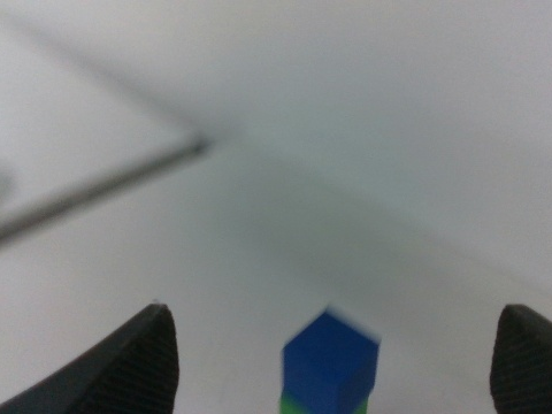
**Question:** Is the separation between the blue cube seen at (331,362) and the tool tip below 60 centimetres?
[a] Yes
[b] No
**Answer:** a

